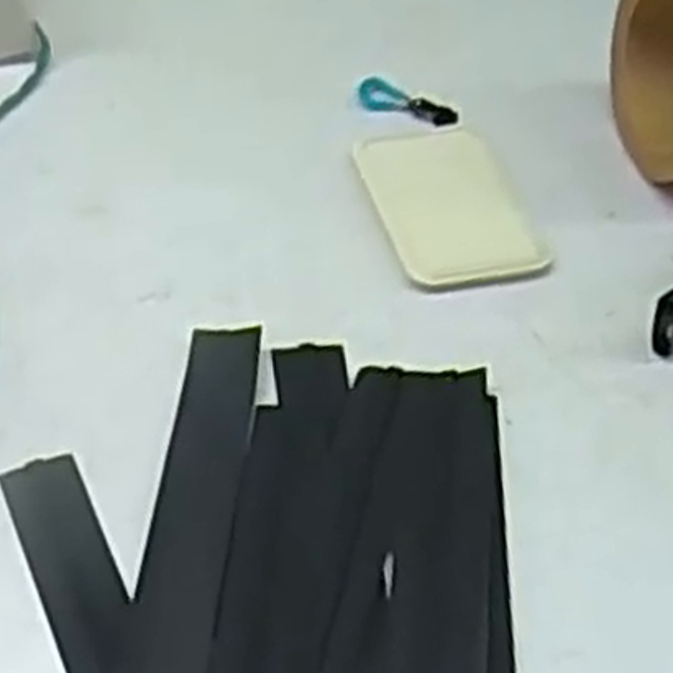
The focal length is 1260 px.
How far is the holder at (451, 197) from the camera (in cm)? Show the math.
Endpoints: (417, 134), (484, 283)
Actual size ≈ 7.7 cm
Apparent size = √((484 − 417)² + (283 − 134)²) = 163 px
Distance = focal length × actual size / apparent size = 1260 × 7.7 / 163 = 59.5 cm
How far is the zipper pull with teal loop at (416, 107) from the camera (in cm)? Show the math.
Endpoints: (357, 88), (458, 122)
Actual size ≈ 5.5 cm
Apparent size = √((458 − 357)² + (122 − 88)²) = 107 px
Distance = focal length × actual size / apparent size = 1260 × 5.5 / 107 = 64.8 cm
